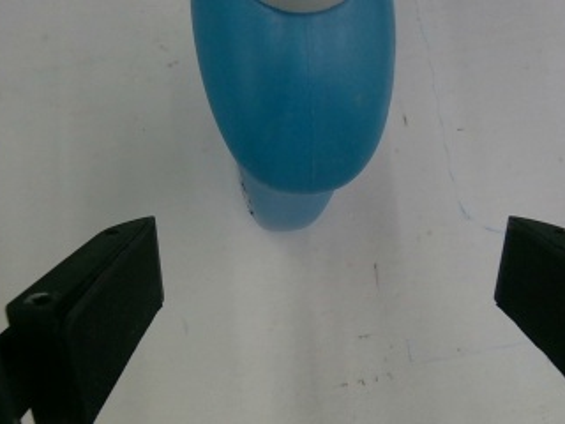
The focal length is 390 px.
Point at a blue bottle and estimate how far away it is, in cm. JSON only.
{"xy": [295, 55], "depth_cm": 8.8}
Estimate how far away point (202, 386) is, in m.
0.231
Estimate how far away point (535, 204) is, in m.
0.260
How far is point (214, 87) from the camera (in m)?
0.098
